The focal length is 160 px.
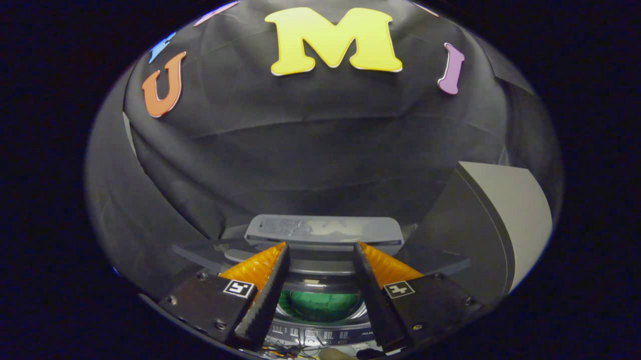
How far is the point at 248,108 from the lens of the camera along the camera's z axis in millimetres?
412

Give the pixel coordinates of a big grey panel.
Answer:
[501, 220]

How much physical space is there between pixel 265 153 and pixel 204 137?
0.258 m

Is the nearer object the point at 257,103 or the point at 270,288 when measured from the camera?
the point at 270,288

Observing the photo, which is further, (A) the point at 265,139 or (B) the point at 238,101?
(A) the point at 265,139

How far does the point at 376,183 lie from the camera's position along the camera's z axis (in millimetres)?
683

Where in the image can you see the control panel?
(310, 334)

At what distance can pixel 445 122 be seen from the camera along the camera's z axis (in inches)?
18.99

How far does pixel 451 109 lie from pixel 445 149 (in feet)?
0.711

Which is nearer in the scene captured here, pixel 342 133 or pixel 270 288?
pixel 270 288

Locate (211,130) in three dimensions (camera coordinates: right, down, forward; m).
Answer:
(-0.396, -0.223, 0.440)

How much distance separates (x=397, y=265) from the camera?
10.2 centimetres

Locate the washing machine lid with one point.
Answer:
[324, 230]

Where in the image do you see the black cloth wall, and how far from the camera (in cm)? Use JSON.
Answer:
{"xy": [310, 150], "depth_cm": 54.6}

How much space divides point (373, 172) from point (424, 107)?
1.185 feet

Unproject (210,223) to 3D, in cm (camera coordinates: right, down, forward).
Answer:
(-68.2, 25.5, 78.5)

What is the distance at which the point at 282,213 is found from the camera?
794 mm

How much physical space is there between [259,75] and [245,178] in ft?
1.470

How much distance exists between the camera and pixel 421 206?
32.08 inches

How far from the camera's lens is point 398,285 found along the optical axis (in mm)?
70

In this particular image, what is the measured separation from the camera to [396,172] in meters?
0.648
